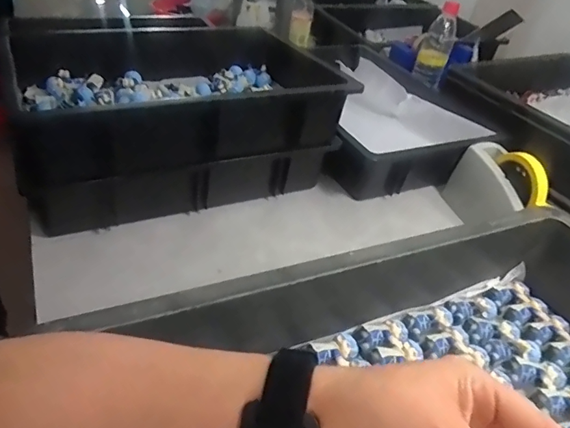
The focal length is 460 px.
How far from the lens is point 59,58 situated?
0.786 meters

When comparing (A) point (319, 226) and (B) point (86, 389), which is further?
(A) point (319, 226)

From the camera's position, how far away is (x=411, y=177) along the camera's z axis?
75.2cm

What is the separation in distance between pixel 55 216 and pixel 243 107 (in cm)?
27.3

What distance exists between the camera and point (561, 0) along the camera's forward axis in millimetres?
2232

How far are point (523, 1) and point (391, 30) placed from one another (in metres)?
1.405

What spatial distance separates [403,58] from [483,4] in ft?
5.567

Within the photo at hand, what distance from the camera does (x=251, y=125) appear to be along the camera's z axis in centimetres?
58.4

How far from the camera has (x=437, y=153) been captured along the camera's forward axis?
73.6 cm

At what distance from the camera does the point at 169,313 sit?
35.9 centimetres

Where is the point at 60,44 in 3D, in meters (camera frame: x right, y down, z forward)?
(-0.382, -0.288, 0.746)

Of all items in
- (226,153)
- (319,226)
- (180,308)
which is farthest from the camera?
(319,226)

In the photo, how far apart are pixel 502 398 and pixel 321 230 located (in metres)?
0.468

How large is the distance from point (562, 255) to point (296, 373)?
0.473 meters

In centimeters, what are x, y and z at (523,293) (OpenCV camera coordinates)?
(28.7, 9.6, 57.6)

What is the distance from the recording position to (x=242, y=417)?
0.705ft

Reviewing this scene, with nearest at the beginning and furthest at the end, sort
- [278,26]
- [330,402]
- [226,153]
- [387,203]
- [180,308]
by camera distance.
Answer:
[330,402] < [180,308] < [226,153] < [387,203] < [278,26]

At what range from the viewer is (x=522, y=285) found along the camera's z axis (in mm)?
583

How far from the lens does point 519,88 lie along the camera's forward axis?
1.045m

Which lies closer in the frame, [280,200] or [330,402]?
[330,402]

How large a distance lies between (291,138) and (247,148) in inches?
2.71

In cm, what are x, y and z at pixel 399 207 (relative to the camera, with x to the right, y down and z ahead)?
(18.7, -1.0, 76.9)

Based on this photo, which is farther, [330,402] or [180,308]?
[180,308]
